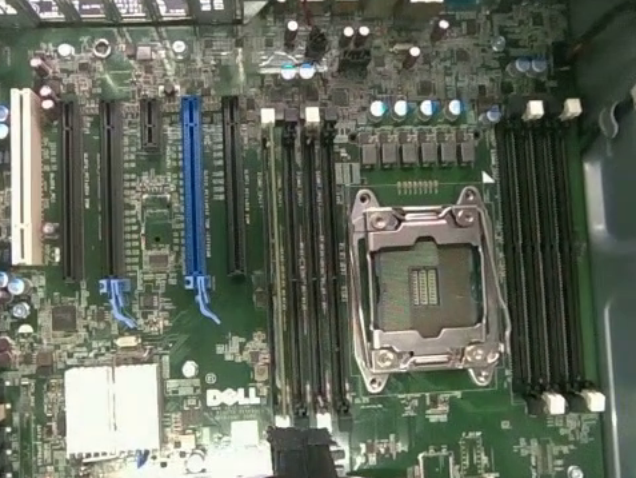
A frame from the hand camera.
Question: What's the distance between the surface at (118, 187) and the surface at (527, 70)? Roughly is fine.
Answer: approx. 22cm

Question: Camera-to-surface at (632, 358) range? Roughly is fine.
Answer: approx. 26cm

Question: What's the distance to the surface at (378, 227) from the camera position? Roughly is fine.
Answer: approx. 27cm

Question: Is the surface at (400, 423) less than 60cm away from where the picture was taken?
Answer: yep

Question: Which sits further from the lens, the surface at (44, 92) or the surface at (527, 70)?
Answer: the surface at (527, 70)

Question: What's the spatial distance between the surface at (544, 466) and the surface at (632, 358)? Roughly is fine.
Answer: approx. 7cm

